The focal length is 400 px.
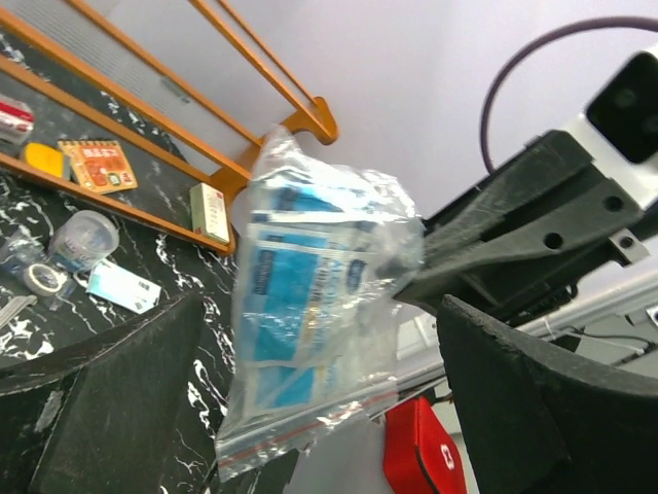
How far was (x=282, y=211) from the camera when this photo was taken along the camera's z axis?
126 millimetres

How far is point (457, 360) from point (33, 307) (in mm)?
461

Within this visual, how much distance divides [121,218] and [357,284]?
553 mm

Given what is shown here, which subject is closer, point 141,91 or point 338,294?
point 338,294

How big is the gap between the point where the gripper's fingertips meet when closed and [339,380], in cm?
3.3

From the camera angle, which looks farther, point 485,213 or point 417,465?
point 417,465

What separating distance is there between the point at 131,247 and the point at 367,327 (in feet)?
1.71

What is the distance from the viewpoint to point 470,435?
113 mm

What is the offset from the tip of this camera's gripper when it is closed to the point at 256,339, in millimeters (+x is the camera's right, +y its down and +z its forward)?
(-20, 11, -15)

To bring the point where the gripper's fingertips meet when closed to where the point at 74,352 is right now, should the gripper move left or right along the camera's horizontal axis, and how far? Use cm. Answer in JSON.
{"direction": "left", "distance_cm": 5.3}

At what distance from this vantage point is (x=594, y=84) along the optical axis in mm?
674

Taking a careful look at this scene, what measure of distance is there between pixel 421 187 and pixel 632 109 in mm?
602

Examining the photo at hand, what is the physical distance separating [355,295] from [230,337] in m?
0.57

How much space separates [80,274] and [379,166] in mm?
555

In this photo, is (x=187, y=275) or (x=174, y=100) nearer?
(x=174, y=100)

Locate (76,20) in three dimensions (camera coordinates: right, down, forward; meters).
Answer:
(-0.300, -0.281, 0.488)

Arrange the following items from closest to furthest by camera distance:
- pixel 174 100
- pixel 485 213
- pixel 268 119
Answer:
pixel 485 213, pixel 174 100, pixel 268 119

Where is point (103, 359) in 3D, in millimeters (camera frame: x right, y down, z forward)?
(-46, 23, 84)

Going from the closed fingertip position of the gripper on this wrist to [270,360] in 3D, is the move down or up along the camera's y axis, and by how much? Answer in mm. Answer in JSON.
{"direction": "down", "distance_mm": 19}

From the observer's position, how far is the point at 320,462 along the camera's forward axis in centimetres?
70.9

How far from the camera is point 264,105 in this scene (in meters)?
0.82

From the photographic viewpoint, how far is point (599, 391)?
6.1cm

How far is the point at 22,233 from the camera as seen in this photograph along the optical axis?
1.494 ft

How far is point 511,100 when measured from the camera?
71.1cm

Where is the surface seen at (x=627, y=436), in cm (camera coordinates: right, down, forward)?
(4.2, 2.6, 5.5)

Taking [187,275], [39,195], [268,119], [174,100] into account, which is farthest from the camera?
[268,119]

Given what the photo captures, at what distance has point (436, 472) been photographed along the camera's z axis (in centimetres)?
86.2
